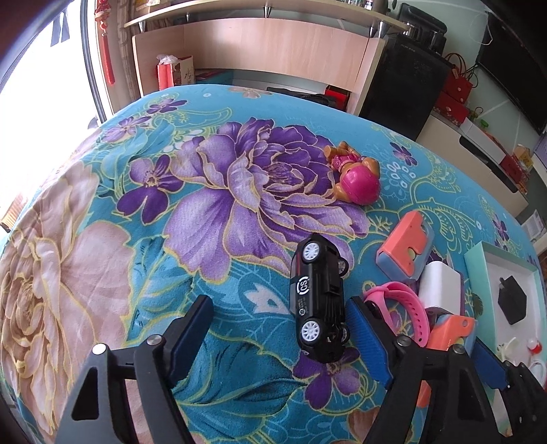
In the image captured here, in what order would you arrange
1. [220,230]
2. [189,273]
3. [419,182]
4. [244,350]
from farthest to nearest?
[419,182] → [220,230] → [189,273] → [244,350]

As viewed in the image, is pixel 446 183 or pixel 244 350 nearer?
pixel 244 350

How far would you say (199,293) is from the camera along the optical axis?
0.410 feet

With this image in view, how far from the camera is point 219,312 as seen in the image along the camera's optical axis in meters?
0.121

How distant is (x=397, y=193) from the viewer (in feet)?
0.652

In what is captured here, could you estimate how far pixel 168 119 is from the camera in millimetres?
226

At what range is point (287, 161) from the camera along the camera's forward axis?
202 mm

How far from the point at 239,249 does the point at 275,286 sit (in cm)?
3.6

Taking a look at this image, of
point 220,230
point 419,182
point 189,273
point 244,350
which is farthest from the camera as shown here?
point 419,182

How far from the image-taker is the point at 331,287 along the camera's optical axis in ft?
0.359

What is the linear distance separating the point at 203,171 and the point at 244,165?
3.9 centimetres

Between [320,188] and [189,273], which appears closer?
[189,273]

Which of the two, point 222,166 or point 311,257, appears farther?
point 222,166

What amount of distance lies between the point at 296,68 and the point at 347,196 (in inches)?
50.78

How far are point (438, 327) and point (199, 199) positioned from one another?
0.210 metres

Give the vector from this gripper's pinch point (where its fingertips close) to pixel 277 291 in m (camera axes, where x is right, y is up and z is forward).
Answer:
(0.000, 0.002, 0.003)

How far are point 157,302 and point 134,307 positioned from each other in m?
0.018

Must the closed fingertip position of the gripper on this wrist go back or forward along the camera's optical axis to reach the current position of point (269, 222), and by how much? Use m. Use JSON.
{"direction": "forward", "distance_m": 0.029}

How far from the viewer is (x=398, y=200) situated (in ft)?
0.637

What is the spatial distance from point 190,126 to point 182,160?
0.074 m

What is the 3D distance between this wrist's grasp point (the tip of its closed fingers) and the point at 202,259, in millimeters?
56

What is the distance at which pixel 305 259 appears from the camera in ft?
0.382

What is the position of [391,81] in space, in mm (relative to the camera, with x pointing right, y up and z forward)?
(588, 822, 724)

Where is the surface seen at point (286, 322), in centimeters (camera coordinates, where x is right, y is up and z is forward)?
(0.6, -5.0, 12.2)

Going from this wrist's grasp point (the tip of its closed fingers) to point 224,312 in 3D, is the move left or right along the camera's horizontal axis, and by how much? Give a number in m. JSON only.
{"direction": "left", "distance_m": 0.032}

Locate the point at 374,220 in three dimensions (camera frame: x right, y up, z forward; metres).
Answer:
(0.089, 0.019, 0.177)

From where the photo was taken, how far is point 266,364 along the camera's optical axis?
0.353ft
